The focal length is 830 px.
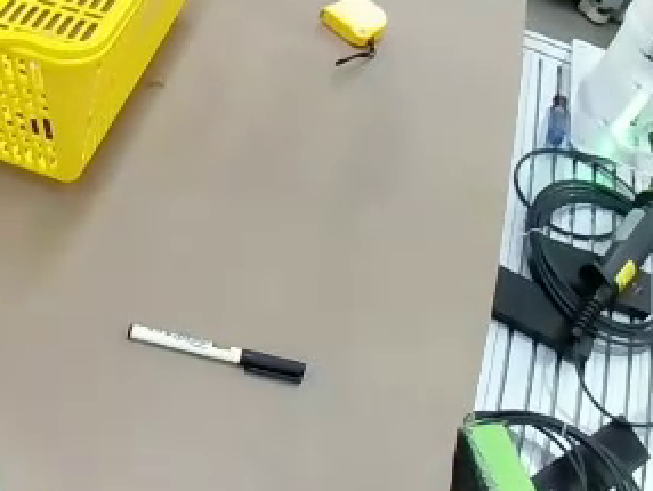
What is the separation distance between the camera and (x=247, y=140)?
29.74 inches

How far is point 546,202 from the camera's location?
993 mm

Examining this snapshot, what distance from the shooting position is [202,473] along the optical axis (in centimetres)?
56.6

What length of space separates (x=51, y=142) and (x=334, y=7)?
37.5cm

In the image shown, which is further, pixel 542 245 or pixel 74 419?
pixel 542 245

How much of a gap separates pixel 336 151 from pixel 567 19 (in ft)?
6.804

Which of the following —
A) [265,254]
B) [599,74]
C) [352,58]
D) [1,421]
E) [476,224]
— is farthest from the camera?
[599,74]

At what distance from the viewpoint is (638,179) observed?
1.052 m

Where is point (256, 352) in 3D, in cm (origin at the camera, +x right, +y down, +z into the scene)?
(-5.2, 8.2, 62.4)

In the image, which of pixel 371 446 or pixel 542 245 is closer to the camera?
pixel 371 446

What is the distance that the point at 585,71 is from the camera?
1.165m

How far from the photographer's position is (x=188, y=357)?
61.6 centimetres

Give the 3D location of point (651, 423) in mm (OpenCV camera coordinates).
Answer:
(358, 191, 841)

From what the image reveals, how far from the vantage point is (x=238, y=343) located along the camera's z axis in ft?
2.076

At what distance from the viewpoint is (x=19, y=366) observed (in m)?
0.578

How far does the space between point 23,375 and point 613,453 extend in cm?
57.9

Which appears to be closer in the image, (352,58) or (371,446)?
(371,446)

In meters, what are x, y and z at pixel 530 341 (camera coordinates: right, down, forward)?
(0.222, 0.103, 0.871)

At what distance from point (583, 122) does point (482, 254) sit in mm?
441

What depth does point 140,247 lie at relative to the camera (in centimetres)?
66.1

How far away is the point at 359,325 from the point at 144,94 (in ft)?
0.991

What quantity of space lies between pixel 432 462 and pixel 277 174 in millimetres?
289

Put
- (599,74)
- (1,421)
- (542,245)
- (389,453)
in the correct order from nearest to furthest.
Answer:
(1,421), (389,453), (542,245), (599,74)
